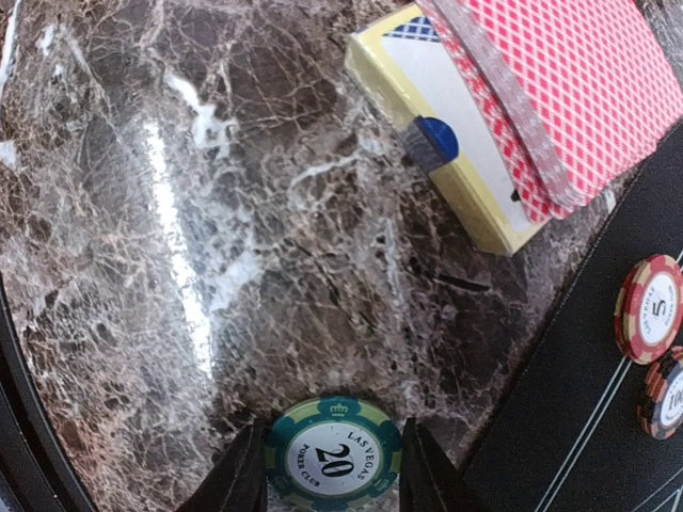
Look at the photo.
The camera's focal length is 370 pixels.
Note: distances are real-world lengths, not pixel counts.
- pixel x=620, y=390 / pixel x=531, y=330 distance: 5.9 centimetres
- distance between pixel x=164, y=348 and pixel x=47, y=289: 4.4 centimetres
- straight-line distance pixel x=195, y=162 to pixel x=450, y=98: 6.7 centimetres
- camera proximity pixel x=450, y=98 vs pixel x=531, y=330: pixel x=450, y=98
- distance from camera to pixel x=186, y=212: 9.2 centimetres
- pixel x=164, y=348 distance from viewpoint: 9.4 centimetres
